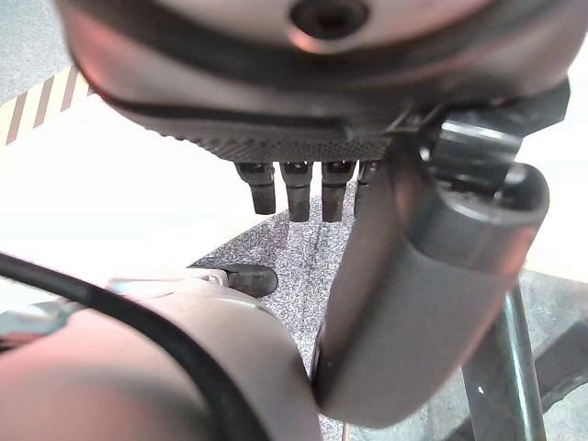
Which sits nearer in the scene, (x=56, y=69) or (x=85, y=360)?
(x=85, y=360)

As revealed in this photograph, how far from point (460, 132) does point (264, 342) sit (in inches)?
3.48

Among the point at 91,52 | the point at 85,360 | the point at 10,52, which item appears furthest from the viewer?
the point at 10,52

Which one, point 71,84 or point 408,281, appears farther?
point 71,84

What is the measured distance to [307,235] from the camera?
622 millimetres

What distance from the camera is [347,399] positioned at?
0.307 ft

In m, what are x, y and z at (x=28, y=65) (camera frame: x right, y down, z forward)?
(-0.612, -0.367, 0.601)

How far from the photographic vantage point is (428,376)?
0.261 feet

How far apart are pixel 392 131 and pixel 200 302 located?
9.9 centimetres

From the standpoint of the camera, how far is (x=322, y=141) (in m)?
0.070

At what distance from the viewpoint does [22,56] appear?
0.600 meters

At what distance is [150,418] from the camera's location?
0.064 m

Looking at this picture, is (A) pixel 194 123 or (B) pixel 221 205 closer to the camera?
(A) pixel 194 123

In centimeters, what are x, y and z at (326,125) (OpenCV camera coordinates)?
(0.4, -2.3, 6.0)

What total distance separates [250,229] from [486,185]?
1.899ft

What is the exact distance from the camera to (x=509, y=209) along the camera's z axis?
5.6 centimetres

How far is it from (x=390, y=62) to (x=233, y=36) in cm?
2.7

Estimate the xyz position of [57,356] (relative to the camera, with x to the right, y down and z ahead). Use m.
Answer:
(-0.065, 0.032, 0.073)

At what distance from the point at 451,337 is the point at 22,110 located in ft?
2.904

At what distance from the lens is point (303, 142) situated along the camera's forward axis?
0.072 m

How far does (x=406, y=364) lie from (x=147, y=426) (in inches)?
2.60

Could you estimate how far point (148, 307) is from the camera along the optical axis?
3.70 inches

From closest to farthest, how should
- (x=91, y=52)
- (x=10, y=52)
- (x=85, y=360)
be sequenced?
(x=91, y=52), (x=85, y=360), (x=10, y=52)
